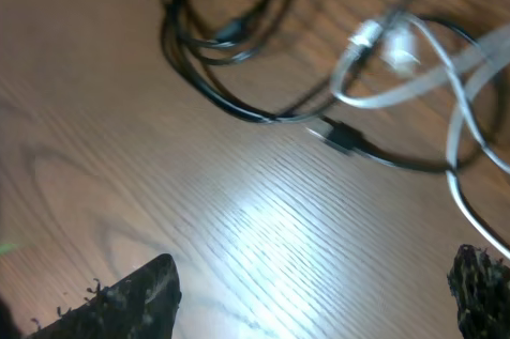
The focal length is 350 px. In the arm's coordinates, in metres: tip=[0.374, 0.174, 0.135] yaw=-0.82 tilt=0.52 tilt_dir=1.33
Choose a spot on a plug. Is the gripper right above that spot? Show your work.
Plug: at (399, 54)
Where the gripper would land: (370, 213)
Offset right in the picture ≈ 0.018 m
Offset up in the picture ≈ 0.104 m
Picture right, in the arm's axes = (cos(yaw), sin(yaw)) = (cos(-0.82), sin(-0.82)) = (0.682, -0.731)
Picture up, in the arm's axes = (-sin(yaw), cos(yaw)) = (0.731, 0.682)
Move = offset right × picture right + offset up × picture up = 0.018 × (0.682, -0.731) + 0.104 × (0.731, 0.682) = (0.088, 0.058) m
Goal = tip + move = (0.374, 0.174) + (0.088, 0.058) = (0.462, 0.232) m
Distance to move = √(0.088² + 0.058²) = 0.105 m
Lined up (within 0.02 m)? 0.105 ≥ 0.02, so no
